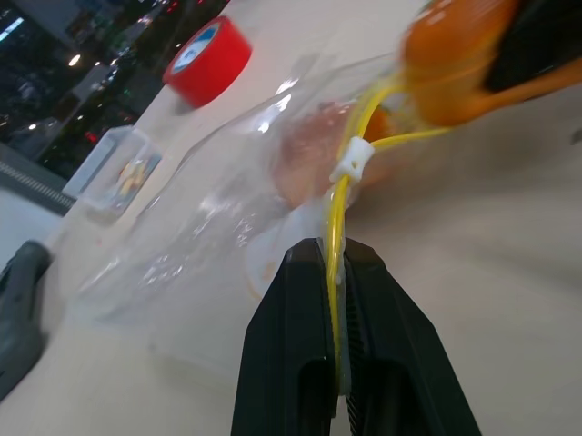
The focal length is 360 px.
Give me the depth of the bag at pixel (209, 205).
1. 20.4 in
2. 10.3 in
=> 2. 10.3 in
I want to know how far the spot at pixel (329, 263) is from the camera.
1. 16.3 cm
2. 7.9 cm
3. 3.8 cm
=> 2. 7.9 cm
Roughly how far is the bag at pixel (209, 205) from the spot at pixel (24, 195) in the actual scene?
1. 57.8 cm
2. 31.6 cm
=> 1. 57.8 cm
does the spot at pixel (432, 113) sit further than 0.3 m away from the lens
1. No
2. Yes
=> 1. No
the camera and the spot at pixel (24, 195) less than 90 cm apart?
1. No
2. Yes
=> 2. Yes
